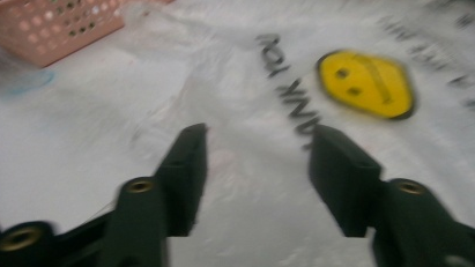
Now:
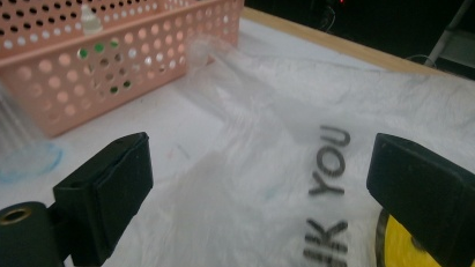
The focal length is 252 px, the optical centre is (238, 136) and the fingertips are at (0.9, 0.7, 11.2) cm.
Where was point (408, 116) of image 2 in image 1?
[308, 13]
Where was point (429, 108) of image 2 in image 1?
[318, 4]
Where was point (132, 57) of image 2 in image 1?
[90, 2]
